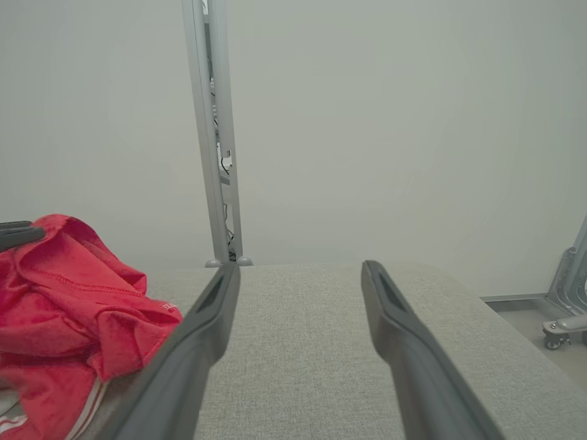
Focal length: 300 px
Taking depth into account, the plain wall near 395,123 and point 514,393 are fifty-eight centimetres apart.
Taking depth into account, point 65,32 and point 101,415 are sixty-seven centimetres apart.
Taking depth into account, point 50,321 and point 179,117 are fifty-three centimetres apart.
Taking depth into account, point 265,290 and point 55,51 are sixty-one centimetres apart.
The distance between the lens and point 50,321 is twenty centimetres.
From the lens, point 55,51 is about fifty-seven centimetres away.
